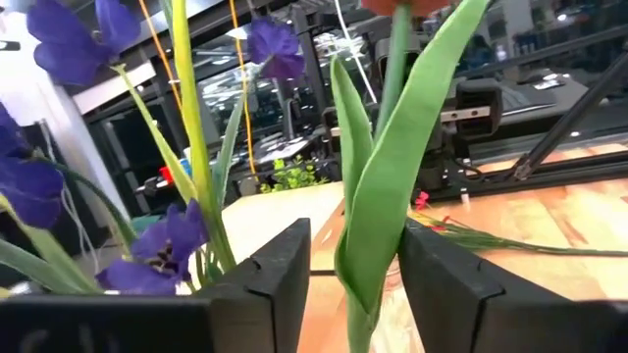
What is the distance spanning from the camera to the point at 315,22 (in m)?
1.04

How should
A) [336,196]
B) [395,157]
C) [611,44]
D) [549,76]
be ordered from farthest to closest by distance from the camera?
1. [611,44]
2. [549,76]
3. [336,196]
4. [395,157]

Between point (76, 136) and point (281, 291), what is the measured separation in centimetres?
500.1

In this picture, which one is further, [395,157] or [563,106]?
[563,106]

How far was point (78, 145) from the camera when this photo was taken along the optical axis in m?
4.00

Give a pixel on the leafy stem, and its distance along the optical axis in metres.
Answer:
[365, 275], 0.106 metres

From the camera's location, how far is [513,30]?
2875 millimetres

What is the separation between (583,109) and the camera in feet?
1.62

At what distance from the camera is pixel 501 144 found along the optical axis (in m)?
0.83

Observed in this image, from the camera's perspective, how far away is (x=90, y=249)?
3720mm

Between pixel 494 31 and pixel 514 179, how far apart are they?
9.925ft

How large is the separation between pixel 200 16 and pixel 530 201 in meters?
3.58

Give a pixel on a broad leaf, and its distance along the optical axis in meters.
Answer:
[378, 196], 0.099 meters

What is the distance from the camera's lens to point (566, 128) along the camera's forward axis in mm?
514

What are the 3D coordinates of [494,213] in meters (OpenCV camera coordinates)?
(0.293, 0.056, 0.522)

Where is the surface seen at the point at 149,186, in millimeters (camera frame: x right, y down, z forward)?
(-1292, 55, 2440)

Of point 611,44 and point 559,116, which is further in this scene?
point 611,44

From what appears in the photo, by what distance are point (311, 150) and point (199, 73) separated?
2.15 metres

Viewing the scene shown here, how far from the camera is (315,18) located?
1040 mm
